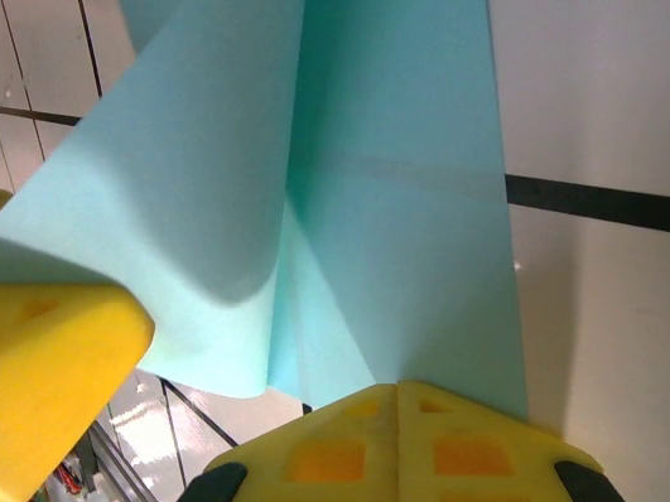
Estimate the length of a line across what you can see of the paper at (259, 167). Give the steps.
Physical size ≈ 6.4 cm
Endpoints: (43, 167), (502, 167)
Size in pixels = 502 − 43 = 459 px
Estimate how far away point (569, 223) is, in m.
0.063
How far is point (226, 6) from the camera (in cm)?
6.7
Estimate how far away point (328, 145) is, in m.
0.090
